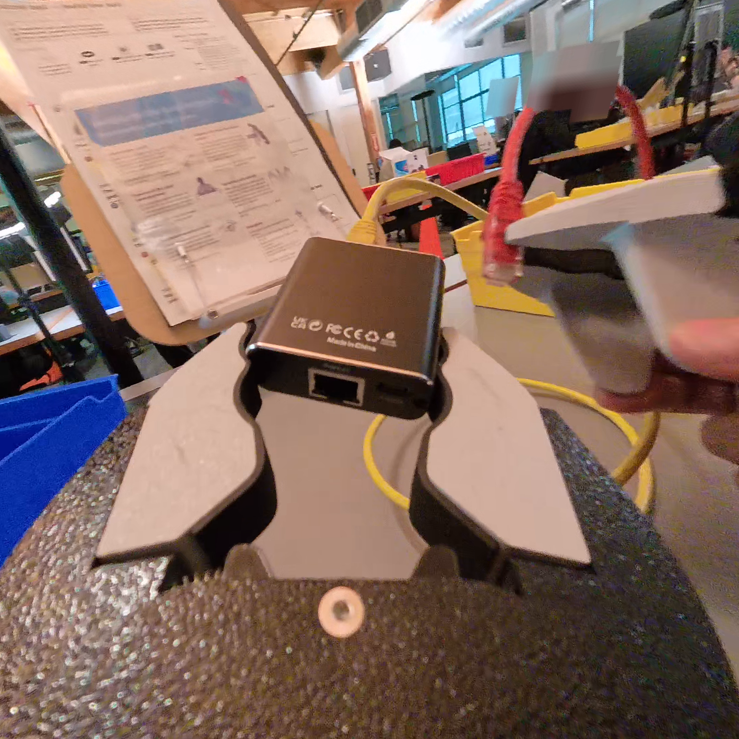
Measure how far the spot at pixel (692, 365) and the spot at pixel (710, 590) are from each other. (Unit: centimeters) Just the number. 12.3
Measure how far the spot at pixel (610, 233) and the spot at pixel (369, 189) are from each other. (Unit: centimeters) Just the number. 202.2
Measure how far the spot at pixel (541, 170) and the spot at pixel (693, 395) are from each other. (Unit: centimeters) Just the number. 379.9
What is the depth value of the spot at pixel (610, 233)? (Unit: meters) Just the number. 0.118
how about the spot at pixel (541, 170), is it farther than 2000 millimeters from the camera Yes
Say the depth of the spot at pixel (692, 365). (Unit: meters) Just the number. 0.110
